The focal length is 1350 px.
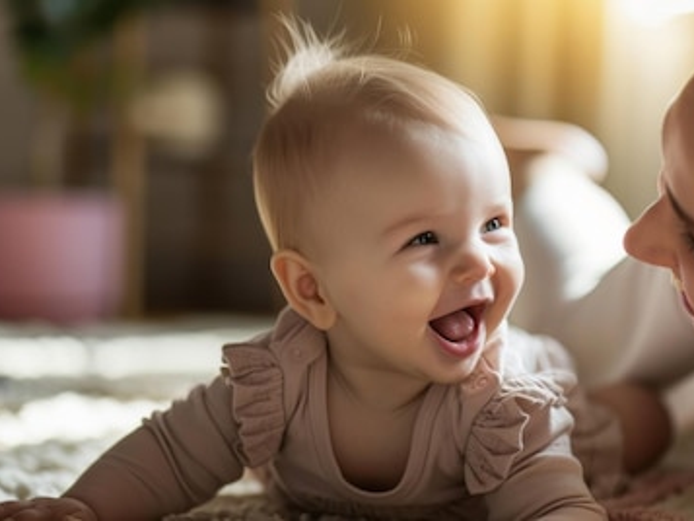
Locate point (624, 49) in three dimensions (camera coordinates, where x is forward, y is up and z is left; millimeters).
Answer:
(2522, 395, -521)

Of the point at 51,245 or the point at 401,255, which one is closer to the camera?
the point at 401,255

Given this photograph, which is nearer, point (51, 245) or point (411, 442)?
point (411, 442)

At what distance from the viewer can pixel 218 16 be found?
3.65 metres

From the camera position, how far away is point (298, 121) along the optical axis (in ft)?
3.11

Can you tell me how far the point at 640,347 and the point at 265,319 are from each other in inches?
75.4

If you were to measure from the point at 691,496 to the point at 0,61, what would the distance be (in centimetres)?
301

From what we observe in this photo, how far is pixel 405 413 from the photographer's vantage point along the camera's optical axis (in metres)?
0.99

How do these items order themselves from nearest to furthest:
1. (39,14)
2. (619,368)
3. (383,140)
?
(383,140) < (619,368) < (39,14)

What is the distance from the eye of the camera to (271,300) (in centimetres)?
369

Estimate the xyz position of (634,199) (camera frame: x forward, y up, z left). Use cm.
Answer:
(247, 11, -53)

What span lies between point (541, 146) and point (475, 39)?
117 cm

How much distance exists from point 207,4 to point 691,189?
2866mm

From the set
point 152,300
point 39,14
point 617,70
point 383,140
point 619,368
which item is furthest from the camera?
point 152,300

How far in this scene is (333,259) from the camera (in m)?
0.94

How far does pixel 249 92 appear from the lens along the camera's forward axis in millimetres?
3769

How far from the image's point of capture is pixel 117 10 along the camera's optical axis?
3.10m

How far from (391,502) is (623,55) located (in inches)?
67.2

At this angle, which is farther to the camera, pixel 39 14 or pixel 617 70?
pixel 39 14

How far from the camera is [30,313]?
3185 mm

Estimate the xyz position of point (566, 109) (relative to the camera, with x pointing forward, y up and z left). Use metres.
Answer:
(2.65, 0.30, -0.43)

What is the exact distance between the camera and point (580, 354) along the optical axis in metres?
1.44

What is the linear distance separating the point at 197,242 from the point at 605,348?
258 cm
